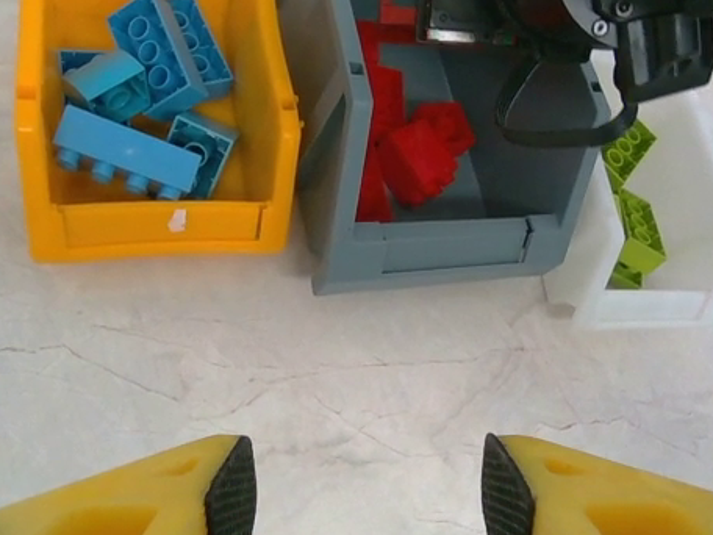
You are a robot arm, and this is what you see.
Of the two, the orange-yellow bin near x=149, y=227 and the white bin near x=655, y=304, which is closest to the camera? The orange-yellow bin.
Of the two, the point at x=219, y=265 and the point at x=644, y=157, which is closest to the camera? The point at x=219, y=265.
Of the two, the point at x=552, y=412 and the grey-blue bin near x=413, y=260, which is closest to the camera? The grey-blue bin near x=413, y=260.
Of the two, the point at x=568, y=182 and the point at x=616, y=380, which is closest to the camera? The point at x=568, y=182.
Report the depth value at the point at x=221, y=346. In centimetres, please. Roughly 32.1 centimetres.
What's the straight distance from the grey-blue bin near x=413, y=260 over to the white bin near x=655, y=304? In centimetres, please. Roughly 17.1 centimetres.
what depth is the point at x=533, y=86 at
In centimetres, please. Roughly 35.8 centimetres.
